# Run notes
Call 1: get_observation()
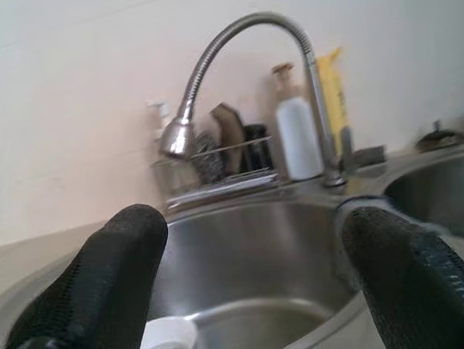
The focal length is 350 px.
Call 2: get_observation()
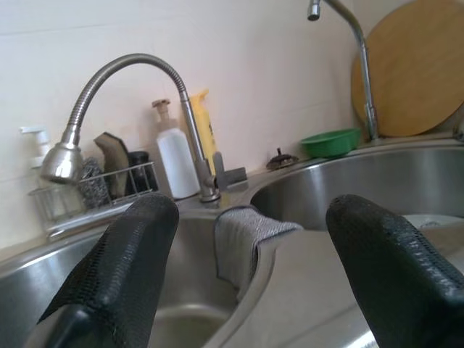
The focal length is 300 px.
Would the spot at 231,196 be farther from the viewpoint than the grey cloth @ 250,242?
Yes.
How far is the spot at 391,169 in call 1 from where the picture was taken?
51.9 cm.
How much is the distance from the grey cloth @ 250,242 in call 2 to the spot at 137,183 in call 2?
27.6 cm.
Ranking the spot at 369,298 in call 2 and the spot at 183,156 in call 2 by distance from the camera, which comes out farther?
The spot at 183,156 in call 2.
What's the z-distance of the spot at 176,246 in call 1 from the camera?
52.2 cm.
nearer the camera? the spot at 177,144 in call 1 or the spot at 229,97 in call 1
The spot at 177,144 in call 1.
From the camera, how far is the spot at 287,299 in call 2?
19.4 cm.
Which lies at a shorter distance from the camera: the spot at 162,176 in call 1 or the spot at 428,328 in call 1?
The spot at 428,328 in call 1.
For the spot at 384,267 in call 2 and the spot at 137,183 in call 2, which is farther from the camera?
The spot at 137,183 in call 2.
